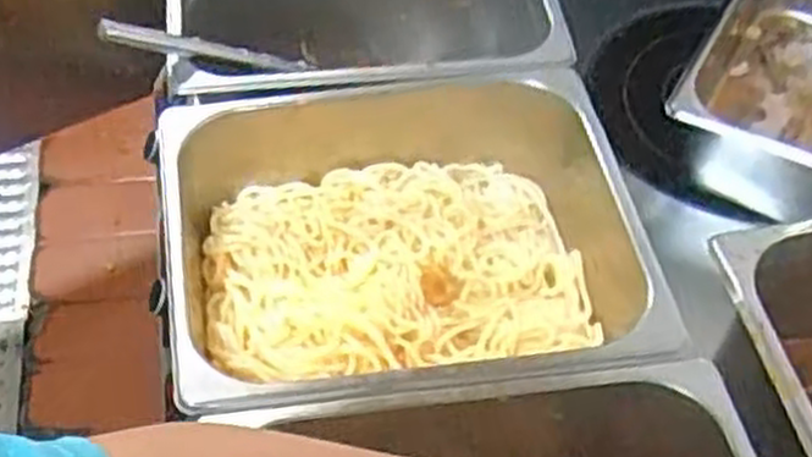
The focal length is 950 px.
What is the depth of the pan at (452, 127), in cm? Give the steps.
Edge pixels: (164, 272), (640, 217)
Real size: about 34.8 cm
Size in pixels = sqrt((640 - 164)^2 + (272 - 217)^2) = 479 px
Depth = focal length * real size / size in pixels = 950 * 34.8 / 479 = 69.0 cm
